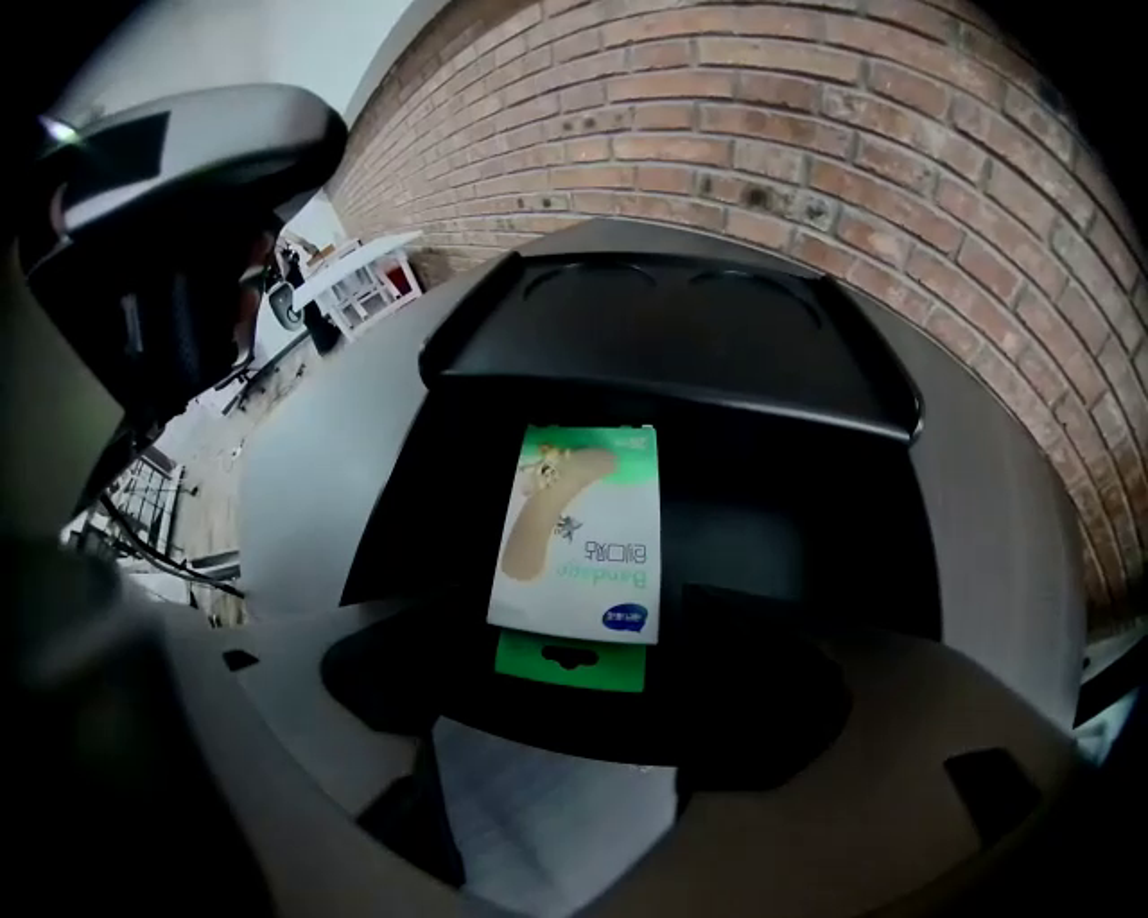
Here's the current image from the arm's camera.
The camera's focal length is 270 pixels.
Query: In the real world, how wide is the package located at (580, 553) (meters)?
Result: 0.054 m
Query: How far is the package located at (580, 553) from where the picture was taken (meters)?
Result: 0.084 m
